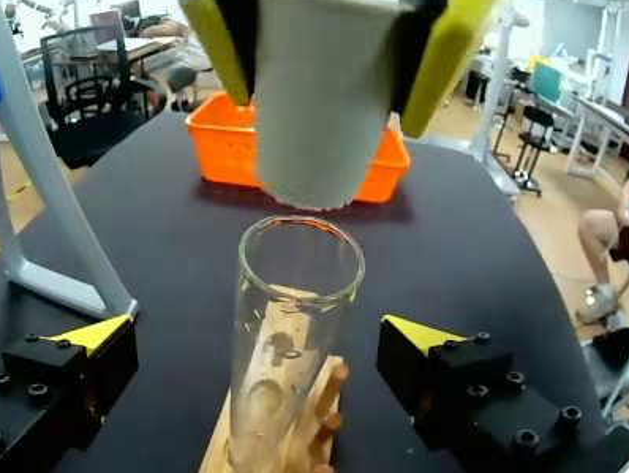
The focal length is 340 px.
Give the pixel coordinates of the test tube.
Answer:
(290, 326)

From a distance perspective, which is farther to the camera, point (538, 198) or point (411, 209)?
point (538, 198)

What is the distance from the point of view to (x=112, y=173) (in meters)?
0.430

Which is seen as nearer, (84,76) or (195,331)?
(195,331)

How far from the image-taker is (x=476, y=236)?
0.426m

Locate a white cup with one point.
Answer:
(326,94)

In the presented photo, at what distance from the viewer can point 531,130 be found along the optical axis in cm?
212.7

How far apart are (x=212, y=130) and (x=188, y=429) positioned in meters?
0.330

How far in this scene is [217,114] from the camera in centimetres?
47.8

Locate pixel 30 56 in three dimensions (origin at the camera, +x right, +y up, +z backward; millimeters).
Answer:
(-2351, 1493, -1756)

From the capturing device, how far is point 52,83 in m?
1.014

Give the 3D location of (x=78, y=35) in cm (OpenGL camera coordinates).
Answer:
(-105.2, 91.0, -104.1)

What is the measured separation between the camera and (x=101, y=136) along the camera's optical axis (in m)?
1.167

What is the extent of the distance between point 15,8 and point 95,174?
2.420 meters

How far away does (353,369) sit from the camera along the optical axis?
26.1 centimetres

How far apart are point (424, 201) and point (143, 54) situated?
75.82 inches

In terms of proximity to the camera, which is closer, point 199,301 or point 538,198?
point 199,301

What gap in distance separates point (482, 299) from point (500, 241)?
0.130 meters

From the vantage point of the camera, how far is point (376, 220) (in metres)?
0.424
